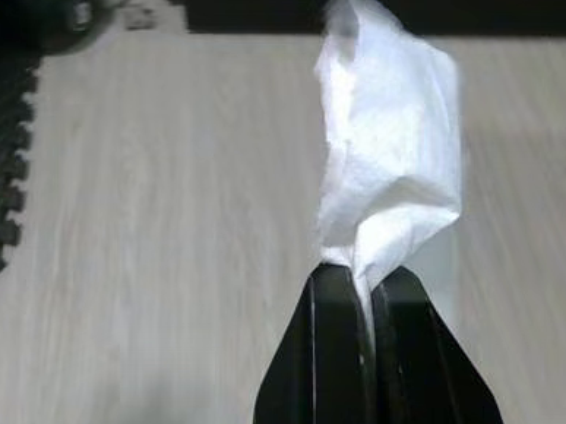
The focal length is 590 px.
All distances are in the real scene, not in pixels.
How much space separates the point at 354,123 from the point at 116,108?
34.24 inches

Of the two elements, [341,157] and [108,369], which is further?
[108,369]

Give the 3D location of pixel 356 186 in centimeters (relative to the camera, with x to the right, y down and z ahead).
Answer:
(1.2, -0.4, 9.5)

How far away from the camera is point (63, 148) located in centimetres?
87.6

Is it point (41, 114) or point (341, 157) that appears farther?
point (41, 114)

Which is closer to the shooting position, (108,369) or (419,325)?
(419,325)

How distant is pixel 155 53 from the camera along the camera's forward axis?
96.9cm

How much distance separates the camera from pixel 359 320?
8.2cm

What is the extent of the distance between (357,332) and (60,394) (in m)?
0.713

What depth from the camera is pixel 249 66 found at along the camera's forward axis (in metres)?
0.978

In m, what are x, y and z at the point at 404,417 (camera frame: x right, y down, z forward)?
(0.014, 0.024, 0.068)

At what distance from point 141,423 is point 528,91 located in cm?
78.1

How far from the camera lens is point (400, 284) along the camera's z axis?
0.296 ft

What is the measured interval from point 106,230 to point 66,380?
203 mm

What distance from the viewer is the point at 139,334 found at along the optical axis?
29.54 inches

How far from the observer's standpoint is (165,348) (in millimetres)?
743

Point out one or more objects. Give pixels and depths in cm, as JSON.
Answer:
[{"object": "crumpled white tissue", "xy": [391, 160], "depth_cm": 9.4}]

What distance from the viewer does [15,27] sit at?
0.934 metres
